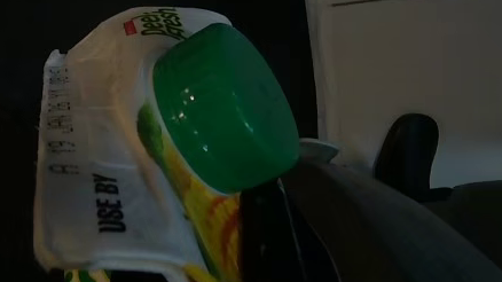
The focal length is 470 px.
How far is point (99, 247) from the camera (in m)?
0.061
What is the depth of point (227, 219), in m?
0.070
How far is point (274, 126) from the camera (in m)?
0.072
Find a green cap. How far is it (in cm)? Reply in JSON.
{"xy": [221, 102], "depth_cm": 6.7}
